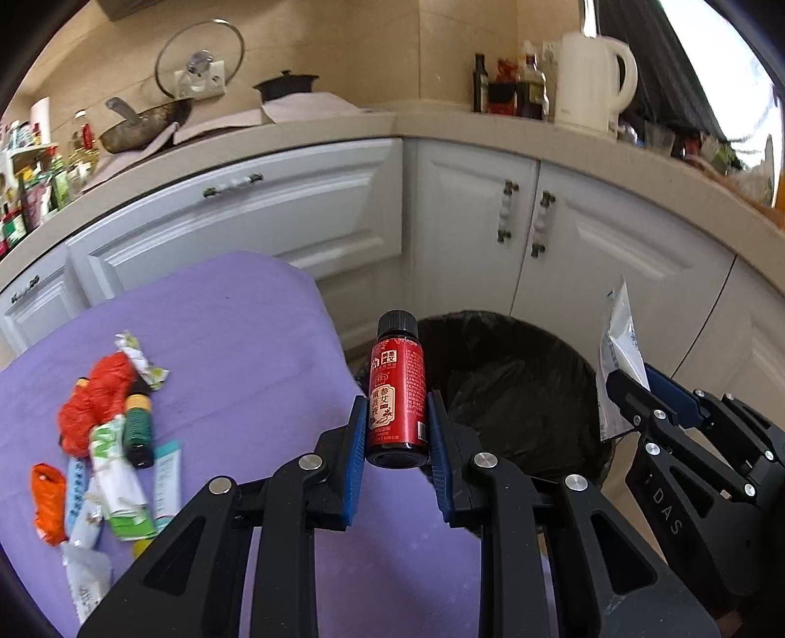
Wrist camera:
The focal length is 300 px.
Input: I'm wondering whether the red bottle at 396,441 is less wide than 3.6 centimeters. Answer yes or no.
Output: yes
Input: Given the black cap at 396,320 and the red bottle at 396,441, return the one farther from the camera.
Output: The black cap lies farther out.
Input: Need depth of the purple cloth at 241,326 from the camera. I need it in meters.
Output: Around 0.238 meters.
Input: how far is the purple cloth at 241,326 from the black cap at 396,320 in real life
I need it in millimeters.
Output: 167 millimeters
